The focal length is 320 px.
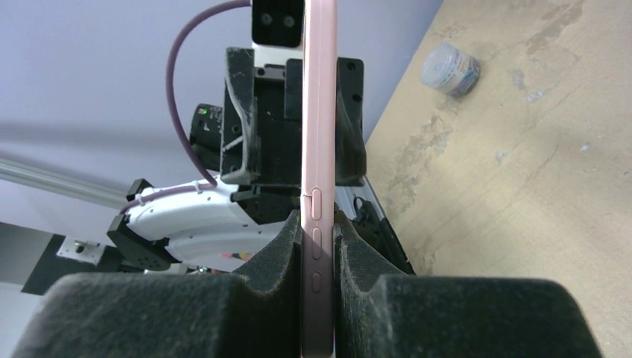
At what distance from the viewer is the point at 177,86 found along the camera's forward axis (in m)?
0.627

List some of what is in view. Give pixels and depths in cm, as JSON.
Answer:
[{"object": "case", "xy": [319, 150], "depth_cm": 11.5}]

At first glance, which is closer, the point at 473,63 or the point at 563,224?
the point at 563,224

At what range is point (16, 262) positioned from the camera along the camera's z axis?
2.535 metres

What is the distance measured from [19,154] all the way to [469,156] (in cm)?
86.5

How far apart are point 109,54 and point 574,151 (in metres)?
0.710

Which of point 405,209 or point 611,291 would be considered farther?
point 405,209

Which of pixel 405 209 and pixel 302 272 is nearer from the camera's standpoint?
pixel 302 272

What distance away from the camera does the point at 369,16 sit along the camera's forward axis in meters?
0.602

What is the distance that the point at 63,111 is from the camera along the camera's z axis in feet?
2.069

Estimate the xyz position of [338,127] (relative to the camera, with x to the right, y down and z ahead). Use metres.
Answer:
(0.010, -0.034, 0.195)

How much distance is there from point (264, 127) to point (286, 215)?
161 millimetres

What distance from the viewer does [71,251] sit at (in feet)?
3.463

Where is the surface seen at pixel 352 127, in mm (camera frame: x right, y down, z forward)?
(18, -34, 197)

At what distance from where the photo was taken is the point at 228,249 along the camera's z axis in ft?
1.582

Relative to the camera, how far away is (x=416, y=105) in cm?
54.9

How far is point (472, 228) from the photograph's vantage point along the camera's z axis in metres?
0.359

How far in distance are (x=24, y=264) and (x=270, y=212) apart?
3223mm
